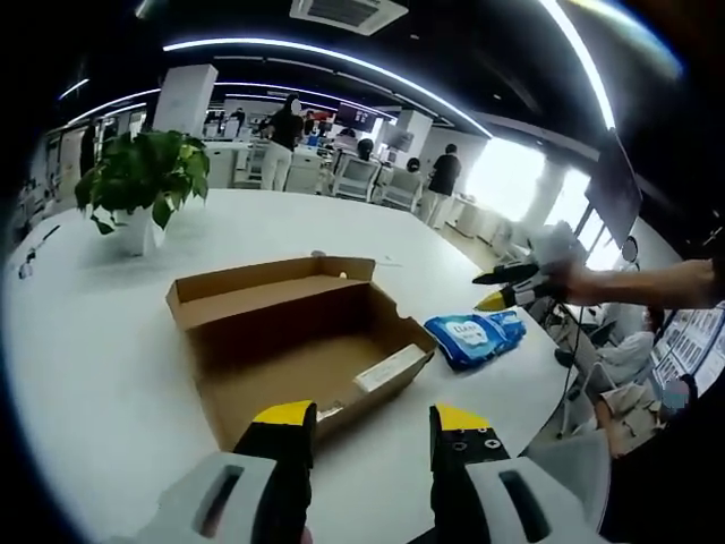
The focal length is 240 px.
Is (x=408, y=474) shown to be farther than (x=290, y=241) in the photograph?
No

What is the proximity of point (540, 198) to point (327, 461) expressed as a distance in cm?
484.7

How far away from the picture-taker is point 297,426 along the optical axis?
82mm

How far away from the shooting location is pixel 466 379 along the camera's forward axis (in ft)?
1.31

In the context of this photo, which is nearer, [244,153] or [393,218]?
[393,218]

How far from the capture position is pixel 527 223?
12.021 feet

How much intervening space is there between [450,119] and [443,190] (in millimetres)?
2803

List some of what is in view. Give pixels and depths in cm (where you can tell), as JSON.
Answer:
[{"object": "potted green plant", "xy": [142, 181]}, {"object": "white table", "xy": [91, 340]}, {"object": "open brown cardboard shoe box", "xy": [297, 340], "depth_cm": 34.6}]

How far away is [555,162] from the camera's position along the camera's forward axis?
291.9 centimetres

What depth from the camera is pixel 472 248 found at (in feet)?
12.04

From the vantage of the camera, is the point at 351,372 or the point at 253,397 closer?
the point at 253,397

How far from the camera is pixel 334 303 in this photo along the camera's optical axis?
35.7cm

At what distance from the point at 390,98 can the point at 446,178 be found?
3.16 m

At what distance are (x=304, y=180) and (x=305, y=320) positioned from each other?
287.7 centimetres

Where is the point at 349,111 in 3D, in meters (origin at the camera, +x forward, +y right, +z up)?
(2.495, -0.315, 2.413)

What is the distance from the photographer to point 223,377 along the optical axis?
25.4 centimetres

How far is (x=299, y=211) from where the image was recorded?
0.80 meters

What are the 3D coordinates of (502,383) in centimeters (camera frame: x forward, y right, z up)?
(41.6, 26.7, -18.7)
